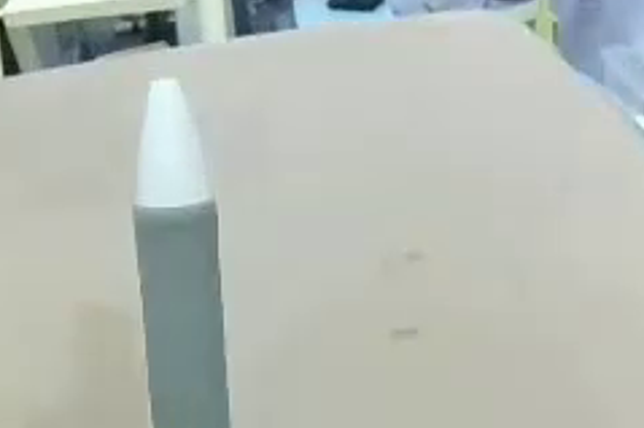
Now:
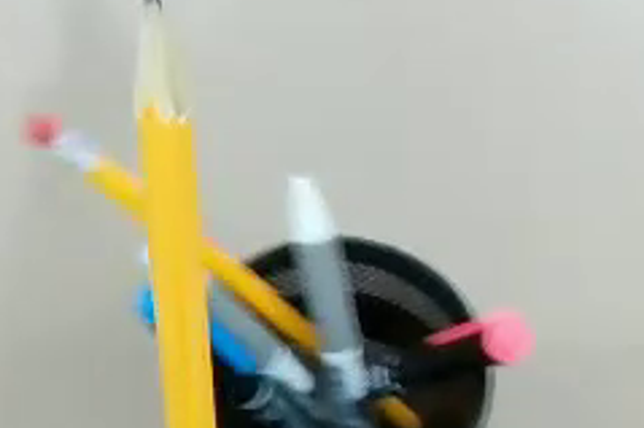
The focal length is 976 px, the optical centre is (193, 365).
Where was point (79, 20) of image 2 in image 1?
[108, 347]
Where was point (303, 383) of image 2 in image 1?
out of view
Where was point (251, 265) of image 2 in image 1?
out of view
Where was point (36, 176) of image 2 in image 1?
out of view
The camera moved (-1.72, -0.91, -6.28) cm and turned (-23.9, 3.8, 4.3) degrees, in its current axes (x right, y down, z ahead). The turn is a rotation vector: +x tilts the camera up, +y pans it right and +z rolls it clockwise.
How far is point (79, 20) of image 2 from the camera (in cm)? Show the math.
In image 1: (108, 347)
Lens distortion: too large to triangulate
Depth ≈ 45.0 cm
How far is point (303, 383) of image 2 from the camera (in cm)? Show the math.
In image 1: out of view, so can't triangulate
Depth ≈ 27.1 cm
